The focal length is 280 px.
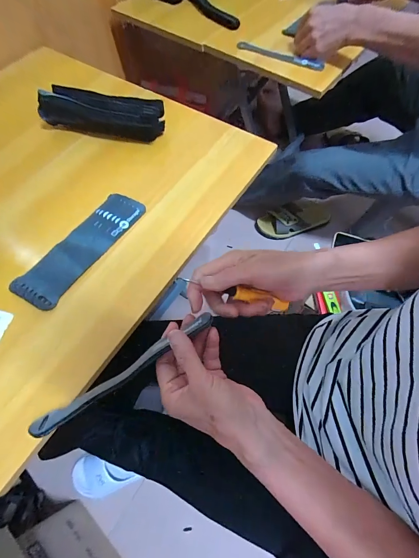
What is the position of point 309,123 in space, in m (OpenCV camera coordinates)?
(0.429, -0.668, 1.204)

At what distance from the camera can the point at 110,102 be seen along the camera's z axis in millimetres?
457

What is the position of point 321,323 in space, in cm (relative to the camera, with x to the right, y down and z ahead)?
(17.6, 7.0, 43.9)

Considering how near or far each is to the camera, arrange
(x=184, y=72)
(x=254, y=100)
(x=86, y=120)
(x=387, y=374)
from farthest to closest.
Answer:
(x=254, y=100), (x=184, y=72), (x=86, y=120), (x=387, y=374)

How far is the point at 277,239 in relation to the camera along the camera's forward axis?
998 millimetres

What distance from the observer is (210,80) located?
93.5cm

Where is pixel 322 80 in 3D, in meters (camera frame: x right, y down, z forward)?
(0.231, -0.407, 0.572)

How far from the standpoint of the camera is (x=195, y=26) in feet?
2.37

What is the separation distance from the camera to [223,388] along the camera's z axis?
0.25 metres

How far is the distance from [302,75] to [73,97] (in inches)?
17.70

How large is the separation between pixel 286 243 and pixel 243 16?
2.124 feet

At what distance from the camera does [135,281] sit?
380 mm

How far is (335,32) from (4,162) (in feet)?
2.25

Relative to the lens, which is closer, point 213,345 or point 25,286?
point 213,345

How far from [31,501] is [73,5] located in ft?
4.21

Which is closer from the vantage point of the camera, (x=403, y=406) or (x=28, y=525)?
(x=403, y=406)

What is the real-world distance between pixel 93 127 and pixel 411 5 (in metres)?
0.81

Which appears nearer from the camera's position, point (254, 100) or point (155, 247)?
point (155, 247)

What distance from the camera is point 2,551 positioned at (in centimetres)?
39.0

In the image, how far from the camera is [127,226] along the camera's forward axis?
41.0cm

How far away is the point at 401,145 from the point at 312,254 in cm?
61.1

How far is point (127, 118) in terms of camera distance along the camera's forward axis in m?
0.47

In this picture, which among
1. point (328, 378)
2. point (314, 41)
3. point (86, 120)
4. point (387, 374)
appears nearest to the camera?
point (387, 374)
